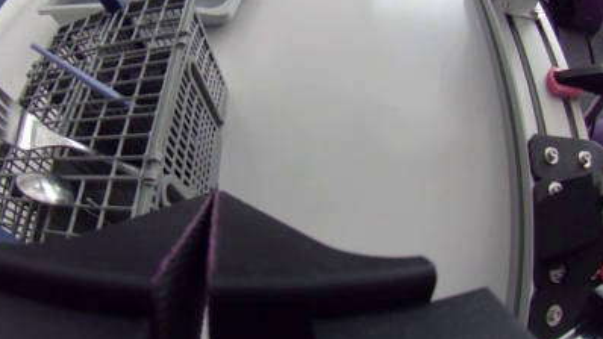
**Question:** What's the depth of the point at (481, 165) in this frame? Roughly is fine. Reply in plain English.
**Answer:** The depth of the point at (481, 165) is 28 cm.

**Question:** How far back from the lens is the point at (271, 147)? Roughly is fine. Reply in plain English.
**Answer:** From where the picture was taken, the point at (271, 147) is about 30 cm away.

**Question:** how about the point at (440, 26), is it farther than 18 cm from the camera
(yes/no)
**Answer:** yes

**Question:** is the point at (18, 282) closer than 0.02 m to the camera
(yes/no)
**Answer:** no

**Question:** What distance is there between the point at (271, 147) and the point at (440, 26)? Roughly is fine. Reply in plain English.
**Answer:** The point at (271, 147) and the point at (440, 26) sit about 24 cm from each other.

